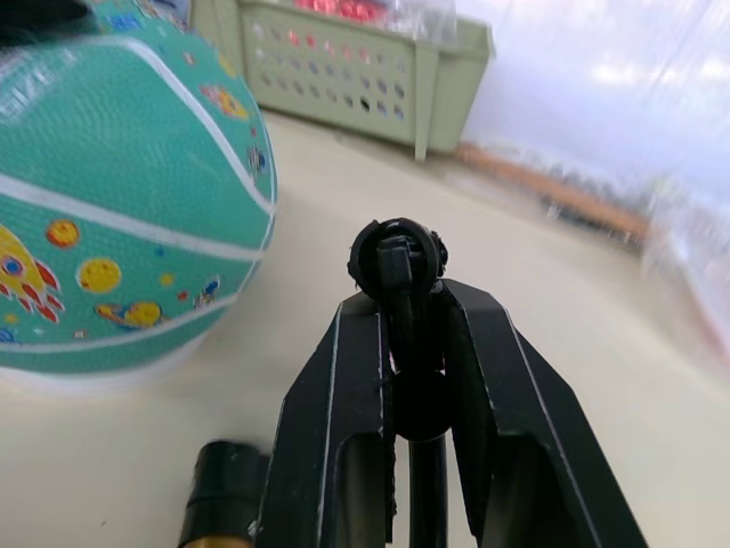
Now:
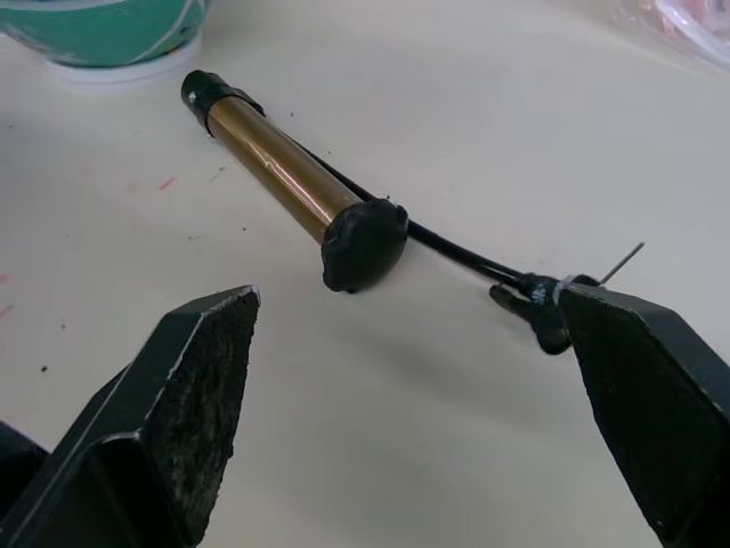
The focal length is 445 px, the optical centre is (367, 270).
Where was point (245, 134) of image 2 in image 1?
out of view
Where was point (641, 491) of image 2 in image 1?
on the gripper
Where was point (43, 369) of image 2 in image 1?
out of view
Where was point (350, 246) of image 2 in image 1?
out of view
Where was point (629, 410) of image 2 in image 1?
on the gripper
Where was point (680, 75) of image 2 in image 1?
out of view
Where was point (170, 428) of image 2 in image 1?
on the gripper
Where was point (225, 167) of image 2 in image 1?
out of view
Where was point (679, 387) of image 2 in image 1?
on the gripper
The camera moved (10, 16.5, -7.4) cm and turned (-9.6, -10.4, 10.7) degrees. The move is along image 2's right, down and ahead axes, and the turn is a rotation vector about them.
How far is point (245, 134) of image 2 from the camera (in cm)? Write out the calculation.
Same point in image 1: out of view, so can't triangulate
Estimated depth ≈ 25.3 cm
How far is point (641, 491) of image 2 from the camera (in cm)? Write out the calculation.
Same point in image 1: it moves with the camera, so can't triangulate
Estimated depth ≈ 7.1 cm
